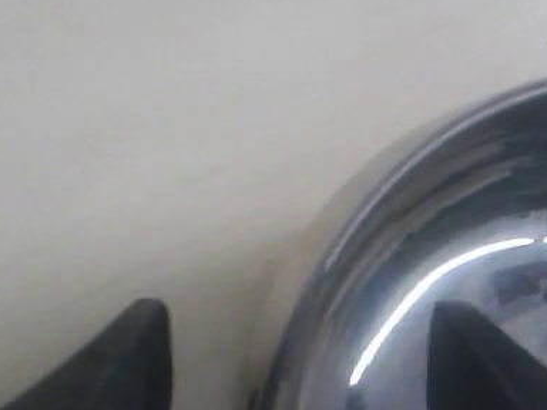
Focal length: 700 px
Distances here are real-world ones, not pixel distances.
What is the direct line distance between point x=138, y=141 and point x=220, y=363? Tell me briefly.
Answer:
Around 5.4 centimetres.
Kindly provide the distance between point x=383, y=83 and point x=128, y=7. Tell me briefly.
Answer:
My estimate is 6.4 centimetres.
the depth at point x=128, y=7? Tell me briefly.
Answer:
About 16.2 centimetres from the camera.
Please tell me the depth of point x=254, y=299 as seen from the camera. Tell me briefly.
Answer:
Estimated at 16.4 centimetres.
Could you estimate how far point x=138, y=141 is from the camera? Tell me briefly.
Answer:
16.0 centimetres or so.
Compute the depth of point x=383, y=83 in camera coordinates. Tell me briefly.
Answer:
I'd estimate 17.6 centimetres.
